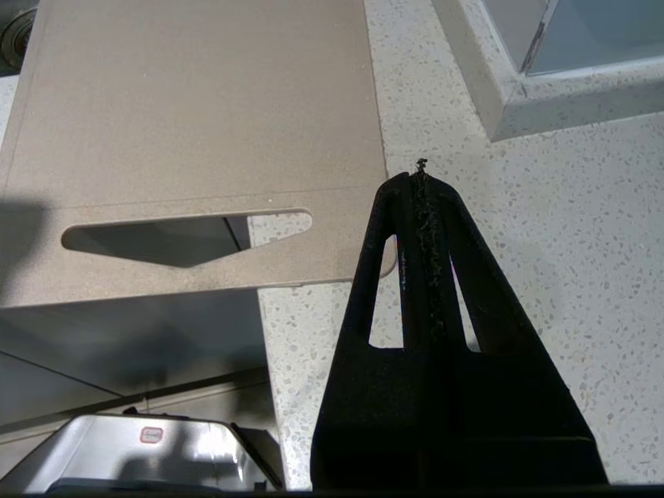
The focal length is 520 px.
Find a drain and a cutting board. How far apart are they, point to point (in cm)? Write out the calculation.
Drain: pixel (14, 36), depth ≈ 65.7 cm
Cutting board: pixel (194, 113), depth ≈ 35.5 cm
Difference in the image plane ≈ 36.5 cm
Depth difference = 65.7 - 35.5 = 30.2 cm
Distance = √(difference in the image plane² + depth difference²) = √(36.5² + 30.2²) = 47.4 cm
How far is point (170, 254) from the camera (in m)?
0.319
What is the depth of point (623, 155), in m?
0.357
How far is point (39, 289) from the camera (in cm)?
29.7
